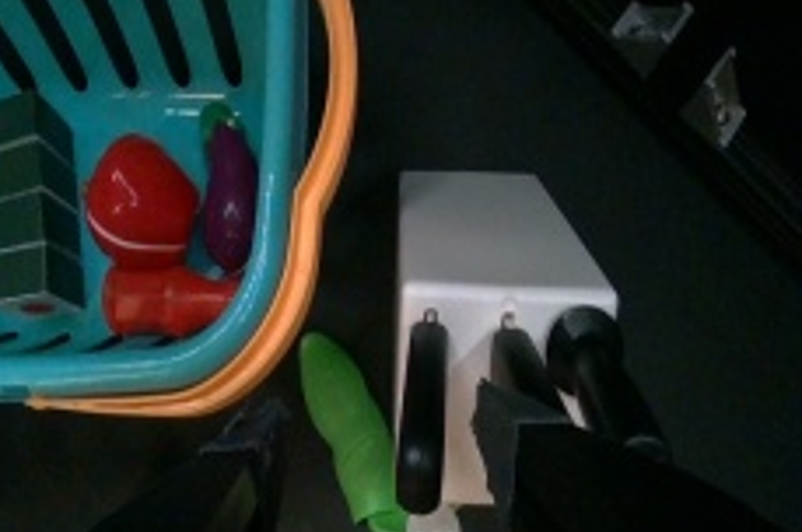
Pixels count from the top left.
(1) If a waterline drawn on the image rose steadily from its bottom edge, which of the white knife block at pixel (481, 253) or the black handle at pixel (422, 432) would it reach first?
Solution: the black handle
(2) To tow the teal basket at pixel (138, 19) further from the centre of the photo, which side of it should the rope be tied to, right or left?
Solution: left
